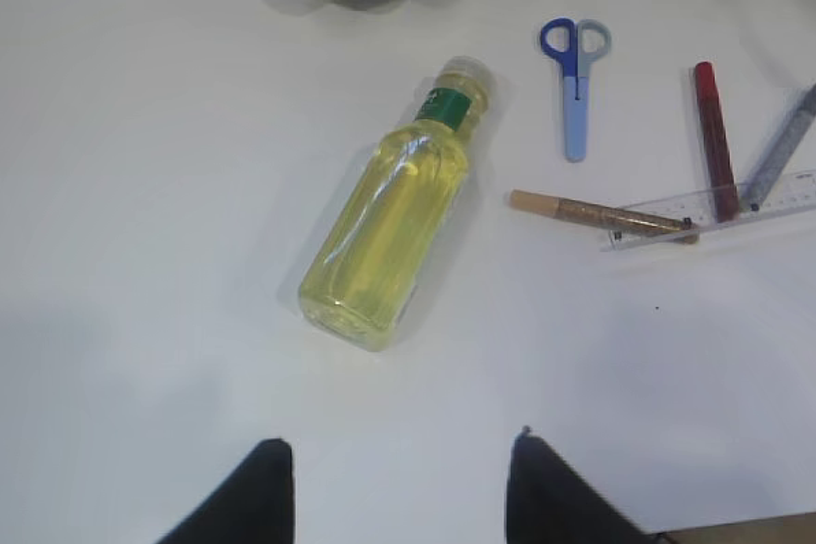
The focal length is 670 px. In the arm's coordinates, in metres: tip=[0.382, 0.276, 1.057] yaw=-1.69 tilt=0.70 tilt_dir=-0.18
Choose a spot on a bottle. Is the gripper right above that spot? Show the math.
Bottle: at (359, 281)
Going straight down, the gripper lands at: (369, 523)
Gap right in the picture ~ -0.010 m
Gap up in the picture ~ 0.131 m
Picture right, in the arm's axes = (cos(yaw), sin(yaw)) = (cos(-1.69), sin(-1.69)) = (-0.119, -0.993)
Picture up, in the arm's axes = (-sin(yaw), cos(yaw)) = (0.993, -0.119)
Move = gap right * picture right + gap up * picture up = -0.010 * (-0.119, -0.993) + 0.131 * (0.993, -0.119) = (0.131, -0.006) m
New position = tip + move = (0.382, 0.276) + (0.131, -0.006) = (0.513, 0.270) m
Distance to move = sqrt(0.131**2 + (-0.006)**2) = 0.131 m
Lined up (within 0.02 m)? 0.131 >= 0.02, so no
